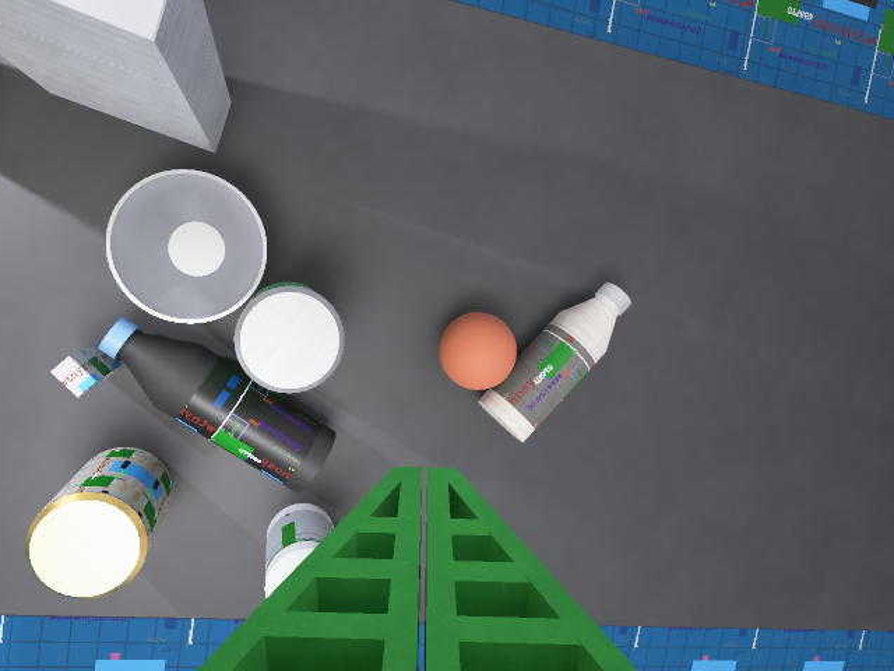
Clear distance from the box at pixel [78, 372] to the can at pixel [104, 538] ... 0.06 m
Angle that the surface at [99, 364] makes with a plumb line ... 0°
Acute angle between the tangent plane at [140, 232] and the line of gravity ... 38°
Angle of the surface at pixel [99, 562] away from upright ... 90°
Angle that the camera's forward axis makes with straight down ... 17°
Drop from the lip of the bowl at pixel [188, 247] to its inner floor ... 0.05 m
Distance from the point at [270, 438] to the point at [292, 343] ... 0.10 m
